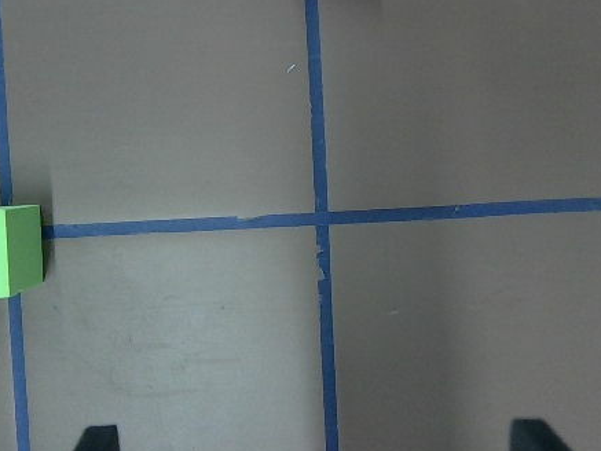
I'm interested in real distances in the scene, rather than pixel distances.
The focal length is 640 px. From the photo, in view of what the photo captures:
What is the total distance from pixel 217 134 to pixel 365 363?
20.8cm

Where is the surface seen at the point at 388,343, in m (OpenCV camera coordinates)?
(0.066, 0.089, 0.493)

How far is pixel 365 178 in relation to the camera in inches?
19.02

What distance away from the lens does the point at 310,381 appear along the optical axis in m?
0.49

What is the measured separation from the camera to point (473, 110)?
481 mm

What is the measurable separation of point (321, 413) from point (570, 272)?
21.5 cm

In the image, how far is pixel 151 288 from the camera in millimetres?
486

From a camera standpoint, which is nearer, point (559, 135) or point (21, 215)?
point (21, 215)

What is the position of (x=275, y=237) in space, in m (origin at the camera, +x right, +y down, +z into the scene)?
(-0.019, 0.009, 0.485)

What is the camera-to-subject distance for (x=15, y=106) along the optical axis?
0.47 m

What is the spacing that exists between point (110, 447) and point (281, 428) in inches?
14.80

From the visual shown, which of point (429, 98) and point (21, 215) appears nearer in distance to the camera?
point (21, 215)

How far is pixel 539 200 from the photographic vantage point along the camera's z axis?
48.8cm

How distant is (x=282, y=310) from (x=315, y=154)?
12.1 centimetres

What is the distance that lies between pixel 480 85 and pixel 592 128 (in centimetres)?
8.8

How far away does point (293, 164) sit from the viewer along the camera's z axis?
48.1cm

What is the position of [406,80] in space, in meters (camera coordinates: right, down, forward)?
(0.079, -0.108, 0.479)

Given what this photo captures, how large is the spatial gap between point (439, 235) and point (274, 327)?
0.469 ft

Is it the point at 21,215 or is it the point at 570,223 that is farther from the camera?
the point at 570,223

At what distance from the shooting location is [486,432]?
1.639 feet

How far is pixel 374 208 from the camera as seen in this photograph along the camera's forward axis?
1.592 feet
